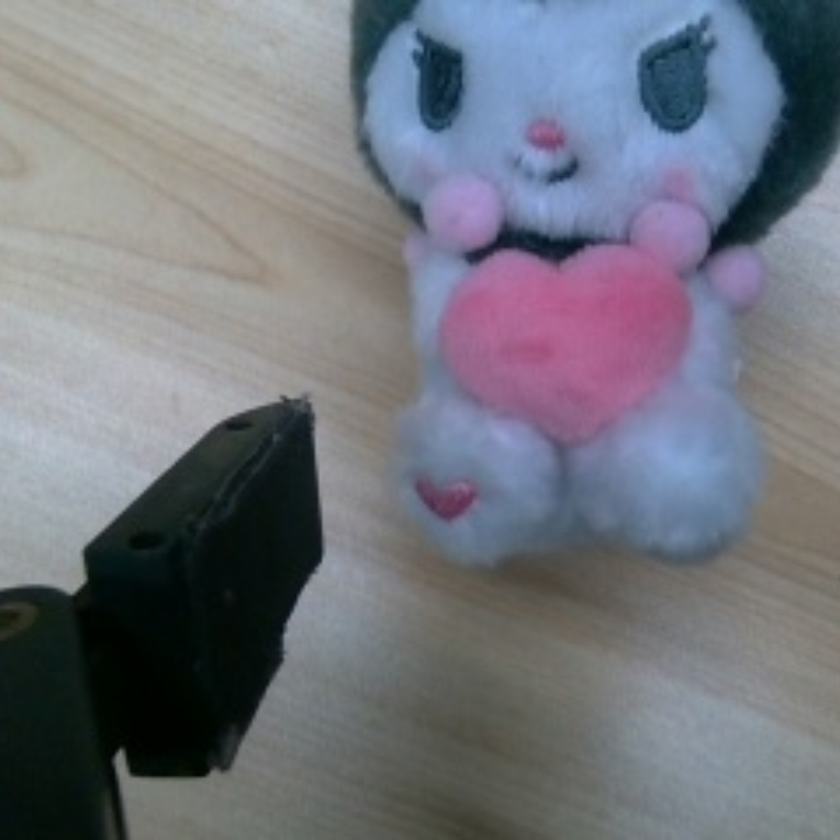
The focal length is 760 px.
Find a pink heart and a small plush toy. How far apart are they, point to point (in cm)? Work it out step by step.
Pink heart: at (565, 337), depth ≈ 9.0 cm
Small plush toy: at (600, 134), depth ≈ 9.3 cm
Offset in the image plane ≈ 2.6 cm
Depth offset = 9.3 − 9.0 = 0.3 cm
Distance = √(offset in the image plane² + depth offset²) = √(2.6² + 0.3²) = 2.6 cm
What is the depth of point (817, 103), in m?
0.094
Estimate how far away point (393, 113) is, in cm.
10.3
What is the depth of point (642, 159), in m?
0.094
